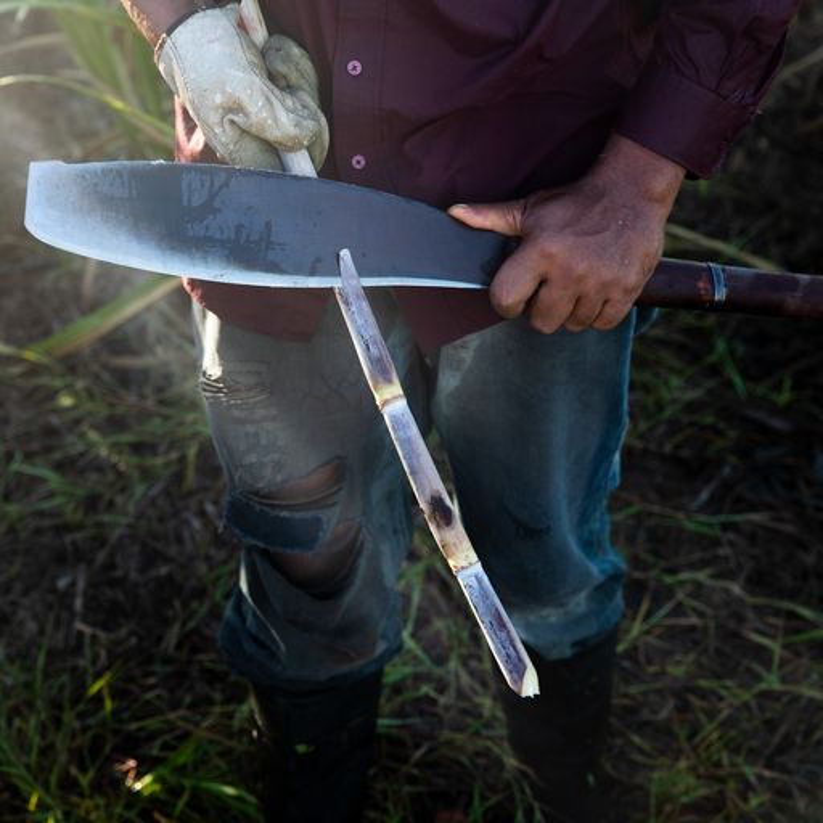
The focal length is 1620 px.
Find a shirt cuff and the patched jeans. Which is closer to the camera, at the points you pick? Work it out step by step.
Shirt cuff: at (682, 119), depth ≈ 138.1 cm
Patched jeans: at (362, 489), depth ≈ 156.5 cm
Comparison: 138.1 < 156.5
Answer: shirt cuff
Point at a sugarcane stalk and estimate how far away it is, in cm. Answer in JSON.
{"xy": [431, 484], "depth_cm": 125.1}
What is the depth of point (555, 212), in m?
1.382
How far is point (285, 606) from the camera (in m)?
1.571
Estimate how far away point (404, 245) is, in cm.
136.9
